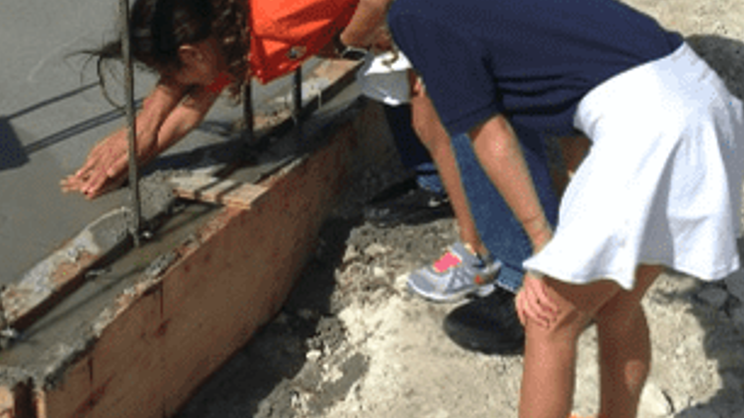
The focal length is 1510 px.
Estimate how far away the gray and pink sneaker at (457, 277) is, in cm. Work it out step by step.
Opposite edges: (406, 277), (496, 277)
Real size parallel to the image plane ≈ 21.2 cm
Size in pixels = 496 − 406 = 90 px
Distance = focal length × real size / size in pixels = 1510 × 21.2 / 90 = 355.7 cm
